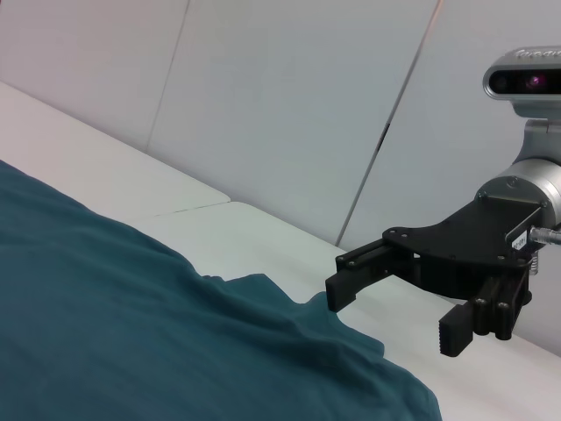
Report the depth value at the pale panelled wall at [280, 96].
roughly 33.9in
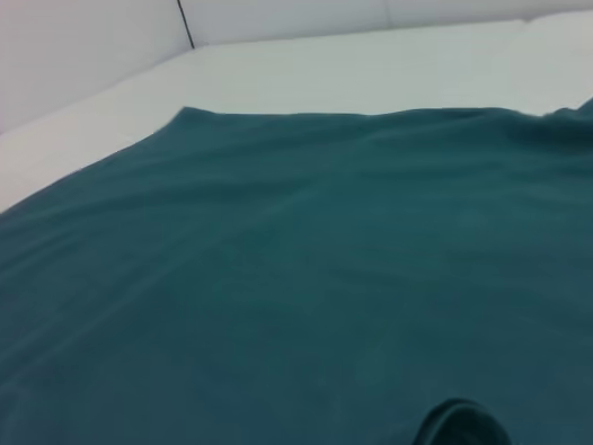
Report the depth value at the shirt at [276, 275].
roughly 16.3in
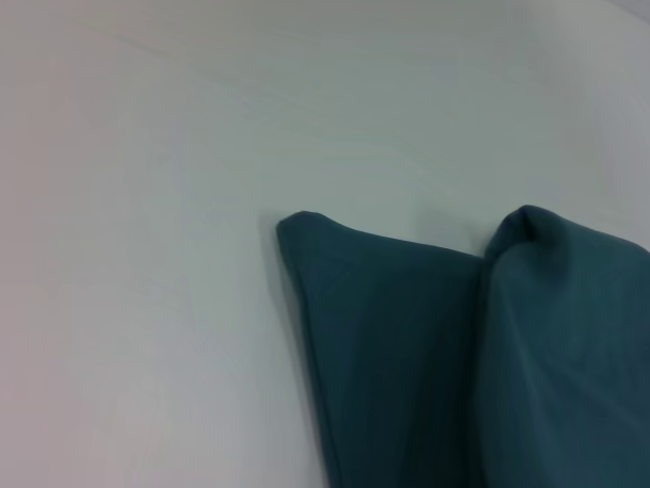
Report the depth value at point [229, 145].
roughly 12.7in
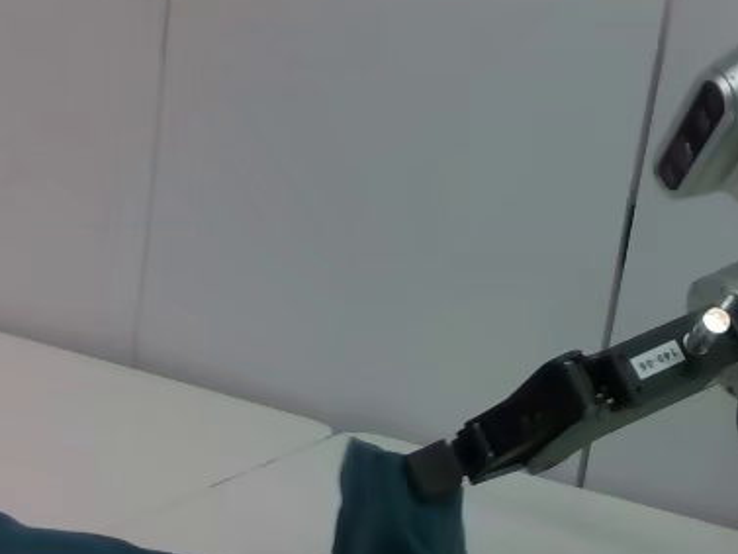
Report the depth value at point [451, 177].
roughly 34.4in
